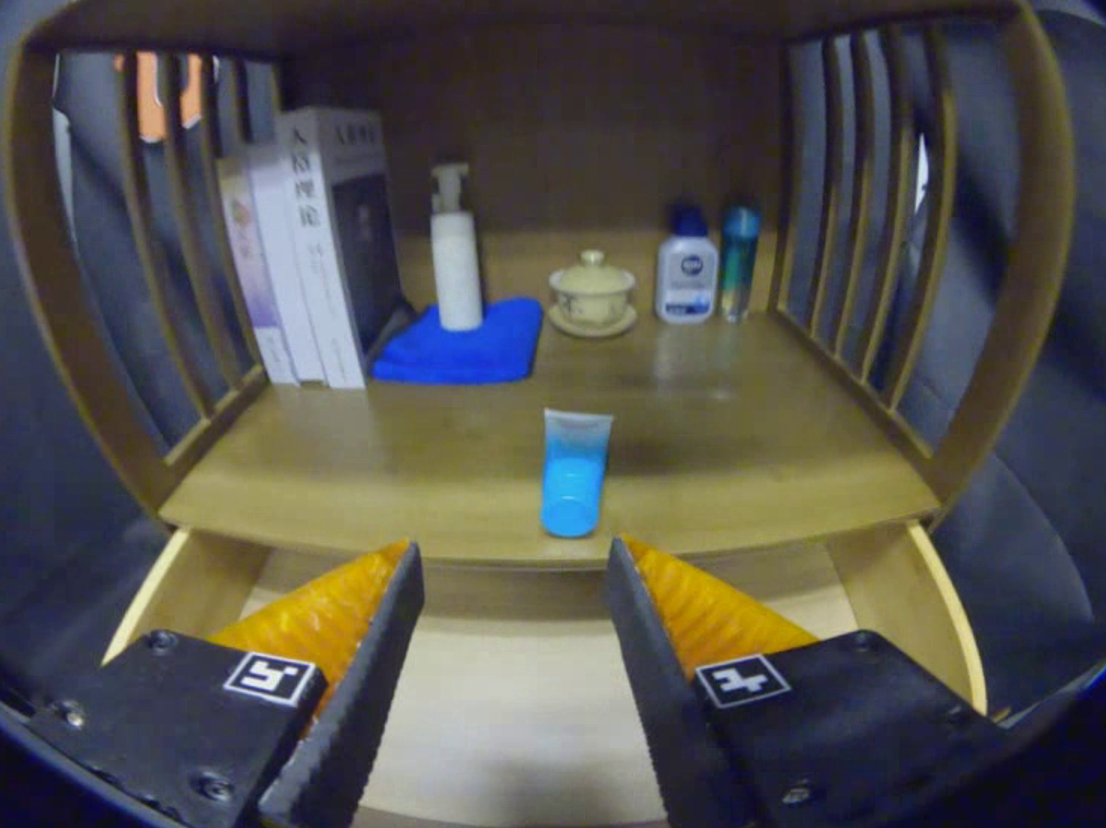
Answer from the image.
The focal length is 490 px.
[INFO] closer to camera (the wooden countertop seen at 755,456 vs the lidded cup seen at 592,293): wooden countertop
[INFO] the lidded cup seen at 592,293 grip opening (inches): 3.1
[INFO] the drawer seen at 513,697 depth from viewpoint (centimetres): 24.0
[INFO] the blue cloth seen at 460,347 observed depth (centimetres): 43.4
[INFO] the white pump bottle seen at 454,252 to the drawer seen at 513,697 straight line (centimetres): 43.9
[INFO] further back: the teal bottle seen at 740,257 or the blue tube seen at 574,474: teal bottle
